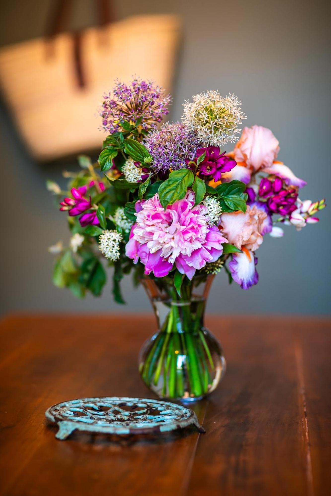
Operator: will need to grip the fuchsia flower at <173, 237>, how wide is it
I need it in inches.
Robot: 4.9 in.
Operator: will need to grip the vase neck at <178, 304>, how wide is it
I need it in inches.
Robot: 3.1 in.
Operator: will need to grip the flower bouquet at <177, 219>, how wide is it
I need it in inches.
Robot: 13.4 in.
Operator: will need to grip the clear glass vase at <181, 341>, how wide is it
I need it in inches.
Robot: 4.1 in.
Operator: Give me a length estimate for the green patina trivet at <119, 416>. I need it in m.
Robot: 0.189 m.
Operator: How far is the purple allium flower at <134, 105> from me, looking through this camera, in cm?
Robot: 107.7 cm.
